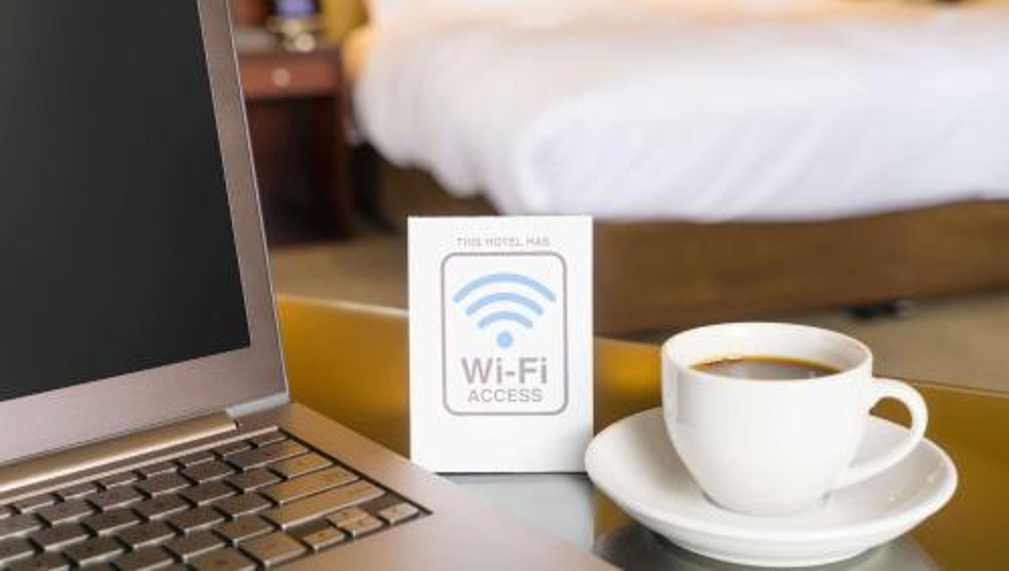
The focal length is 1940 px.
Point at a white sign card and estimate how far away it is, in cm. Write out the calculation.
Pixel: (501, 344)
Endpoints: (499, 471), (501, 216)
Span in the image = √((501 - 499)² + (471 - 216)²) = 255 px
Physical span ≈ 11.1 cm
Depth = focal length · physical span / span in the image = 1940 · 11.1 / 255 = 84.4 cm
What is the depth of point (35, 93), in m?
0.781
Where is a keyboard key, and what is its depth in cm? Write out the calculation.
Pixel: (323, 505)
Endpoints: (269, 519), (380, 489)
Span in the image = √((380 - 269)² + (519 - 489)²) = 115 px
Physical span ≈ 4.3 cm
Depth = focal length · physical span / span in the image = 1940 · 4.3 / 115 = 72.5 cm
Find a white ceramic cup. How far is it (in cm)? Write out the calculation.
Pixel: (775, 416)
Endpoints: (662, 404), (923, 432)
Span in the image = √((923 - 662)² + (432 - 404)²) = 262 px
Physical span ≈ 9.9 cm
Depth = focal length · physical span / span in the image = 1940 · 9.9 / 262 = 73.3 cm
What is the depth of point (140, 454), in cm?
78.9
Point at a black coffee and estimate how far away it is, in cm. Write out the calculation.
Pixel: (765, 368)
Endpoints: (695, 366), (836, 372)
Span in the image = √((836 - 695)² + (372 - 366)²) = 141 px
Physical span ≈ 5.7 cm
Depth = focal length · physical span / span in the image = 1940 · 5.7 / 141 = 78.4 cm
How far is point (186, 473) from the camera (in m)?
0.761
